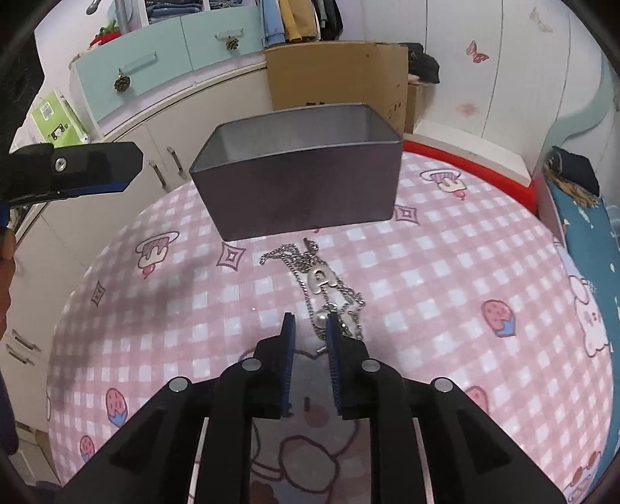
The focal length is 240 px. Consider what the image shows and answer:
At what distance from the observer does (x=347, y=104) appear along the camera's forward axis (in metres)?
0.18

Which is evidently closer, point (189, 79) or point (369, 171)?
point (369, 171)

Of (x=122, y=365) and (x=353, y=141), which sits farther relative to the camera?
(x=353, y=141)

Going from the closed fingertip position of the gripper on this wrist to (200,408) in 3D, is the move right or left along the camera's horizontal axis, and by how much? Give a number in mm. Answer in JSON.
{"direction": "left", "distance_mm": 38}

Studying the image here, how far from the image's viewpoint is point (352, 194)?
15.9cm

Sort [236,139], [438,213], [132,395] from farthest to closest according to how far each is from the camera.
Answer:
[236,139] → [438,213] → [132,395]

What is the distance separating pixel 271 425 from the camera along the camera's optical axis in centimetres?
10.3

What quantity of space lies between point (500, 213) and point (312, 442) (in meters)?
0.24

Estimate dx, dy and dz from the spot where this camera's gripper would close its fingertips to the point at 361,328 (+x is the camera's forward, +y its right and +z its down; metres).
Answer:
(0.004, 0.028, 0.004)

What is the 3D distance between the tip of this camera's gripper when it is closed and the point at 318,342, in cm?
1.1

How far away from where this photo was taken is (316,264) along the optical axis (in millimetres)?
163

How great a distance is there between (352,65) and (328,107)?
557 millimetres

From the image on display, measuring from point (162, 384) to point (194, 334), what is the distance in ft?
0.14

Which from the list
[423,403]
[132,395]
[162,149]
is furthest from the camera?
[162,149]

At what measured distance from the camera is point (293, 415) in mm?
106

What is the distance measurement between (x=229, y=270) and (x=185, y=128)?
66.3 centimetres

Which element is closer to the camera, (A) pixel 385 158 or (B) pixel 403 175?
(A) pixel 385 158

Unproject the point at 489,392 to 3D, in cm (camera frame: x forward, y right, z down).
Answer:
(9.5, 10.4, 7.8)

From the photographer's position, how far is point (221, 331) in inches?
5.50

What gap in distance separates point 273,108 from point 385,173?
891mm

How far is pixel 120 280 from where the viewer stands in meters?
0.17

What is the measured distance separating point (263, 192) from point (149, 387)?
155mm

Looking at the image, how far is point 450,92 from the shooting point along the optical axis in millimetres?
889

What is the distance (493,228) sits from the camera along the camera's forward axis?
167mm

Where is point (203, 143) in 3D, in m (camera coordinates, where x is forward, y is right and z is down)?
(0.661, -0.353, -0.380)

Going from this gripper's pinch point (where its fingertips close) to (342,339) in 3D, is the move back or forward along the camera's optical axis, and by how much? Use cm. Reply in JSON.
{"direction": "back", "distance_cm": 3.2}

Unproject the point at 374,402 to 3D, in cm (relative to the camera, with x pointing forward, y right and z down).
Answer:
(6.4, 2.0, 4.5)
